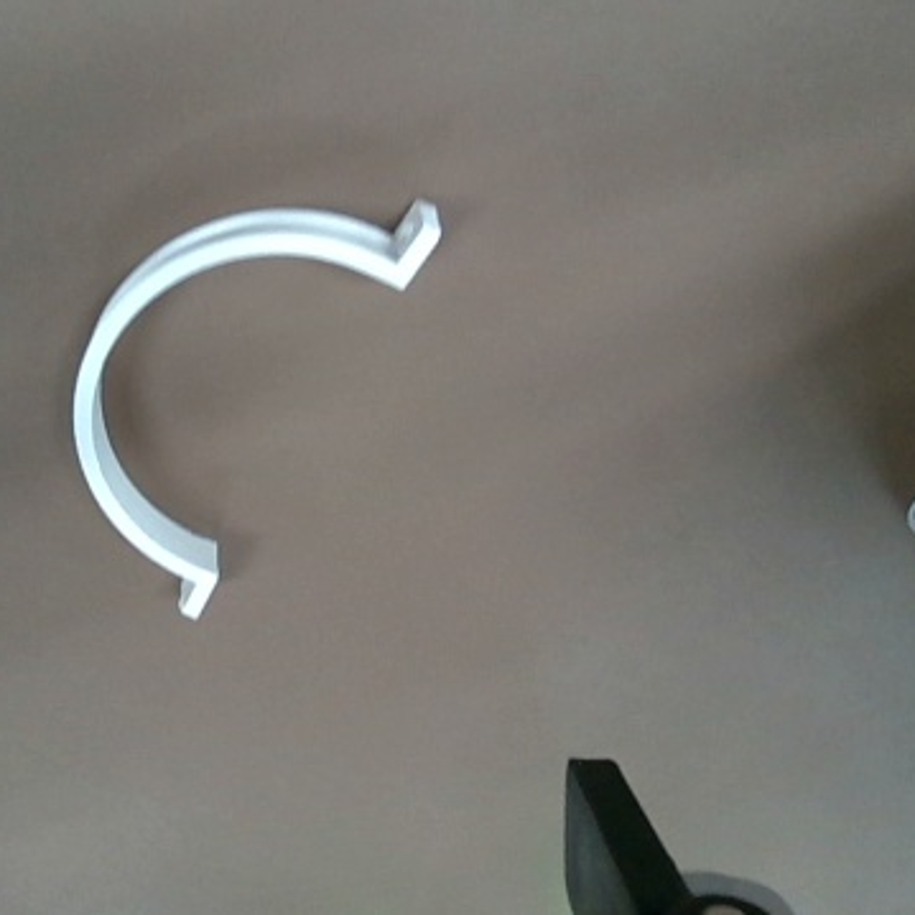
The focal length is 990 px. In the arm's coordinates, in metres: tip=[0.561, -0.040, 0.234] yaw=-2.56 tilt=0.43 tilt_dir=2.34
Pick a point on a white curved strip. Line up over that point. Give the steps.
White curved strip: at (330, 238)
Where the gripper would land: (255, 265)
Error right in the image ≈ 0.027 m
Error up in the image ≈ 0.013 m
Image right, in the arm's axes = (cos(yaw), sin(yaw)) = (cos(-2.56), sin(-2.56)) = (-0.836, -0.549)
Image up, in the arm's axes = (-sin(yaw), cos(yaw)) = (0.549, -0.836)
Move = error right × image right + error up × image up = 0.027 × (-0.836, -0.549) + 0.013 × (0.549, -0.836) = (-0.015, -0.026) m
New position = tip + move = (0.561, -0.040) + (-0.015, -0.026) = (0.546, -0.066) m
Distance to move = √((-0.015)² + (-0.026)²) = 0.030 m
Lined up to begin with (within 0.02 m)? 0.030 ≥ 0.02, so no
